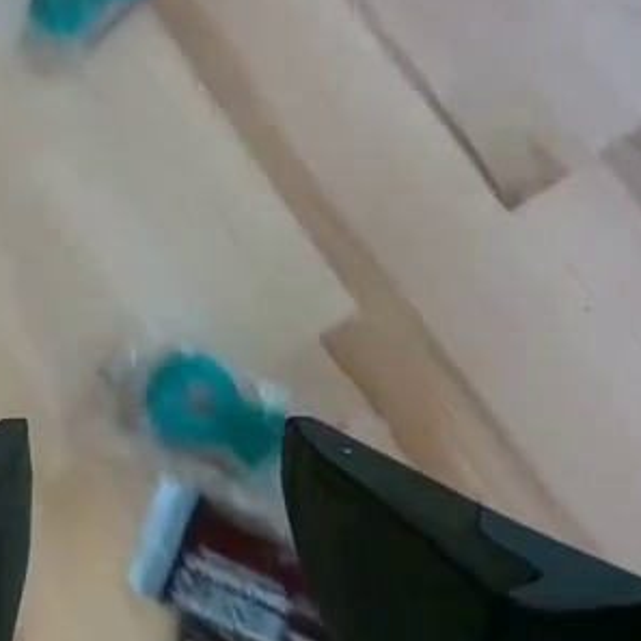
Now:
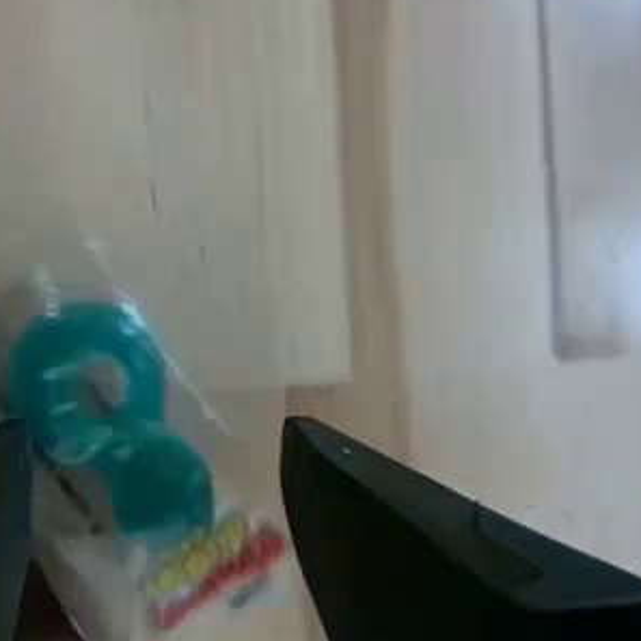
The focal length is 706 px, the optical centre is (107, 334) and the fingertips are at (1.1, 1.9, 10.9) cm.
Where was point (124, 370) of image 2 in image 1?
[206, 383]
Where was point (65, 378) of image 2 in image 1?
[177, 403]
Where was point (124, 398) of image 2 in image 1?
[213, 399]
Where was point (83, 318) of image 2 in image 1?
[167, 364]
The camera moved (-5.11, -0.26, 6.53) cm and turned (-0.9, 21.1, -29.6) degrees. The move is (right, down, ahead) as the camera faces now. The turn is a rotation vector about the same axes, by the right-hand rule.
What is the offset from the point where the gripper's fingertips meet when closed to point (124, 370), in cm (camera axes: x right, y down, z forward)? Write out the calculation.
In image 1: (206, 383)
Lens distortion: small
With the camera's turn undone = (206, 383) rotated by (0.9, -21.1, 29.6) degrees = (-81, 349)
Parallax in x = -81 − 124 = -205 px
Pixels from centre = -81 − 107 = -188 px
Depth = (focal length × move right − pixels from centre × move ahead) / parallax = (706 × (-5.11) − (-188) × 6.53) / (-205) = (-3607.66 − (-1227.64)) / (-205) = -2380.02 / (-205) = 11.6 cm
Right of the camera = (x − centre x) × depth / focal length = (124 − 107) × 11.6 / 706 = 0.3 cm
Down from the camera = (y − centre y) × depth / focal length = (370 − 334) × 11.6 / 706 = 0.6 cm
From the fingertips = (right, down, depth) − fingertips = (0.3, 0.6, 11.6) − (1.1, 1.9, 10.9) = (-0.8, -1.3, 0.7) cm
Would closing now pinch that exact spot? maybe
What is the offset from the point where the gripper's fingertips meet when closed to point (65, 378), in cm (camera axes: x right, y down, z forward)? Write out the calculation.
In image 1: (177, 403)
Lens distortion: small
With the camera's turn undone = (177, 403) rotated by (0.9, -21.1, 29.6) degrees = (-119, 353)
Parallax in x = -119 − 65 = -184 px
Pixels from centre = -119 − 107 = -226 px
Depth = (focal length × move right − pixels from centre × move ahead) / parallax = (706 × (-5.11) − (-226) × 6.53) / (-184) = (-3607.66 − (-1475.78)) / (-184) = -2131.88 / (-184) = 11.6 cm
Right of the camera = (x − centre x) × depth / focal length = (65 − 107) × 11.6 / 706 = -0.7 cm
Down from the camera = (y − centre y) × depth / focal length = (378 − 334) × 11.6 / 706 = 0.7 cm
From the fingertips = (right, down, depth) − fingertips = (-0.7, 0.7, 11.6) − (1.1, 1.9, 10.9) = (-1.8, -1.2, 0.7) cm
Would closing now pinch that exact spot? maybe
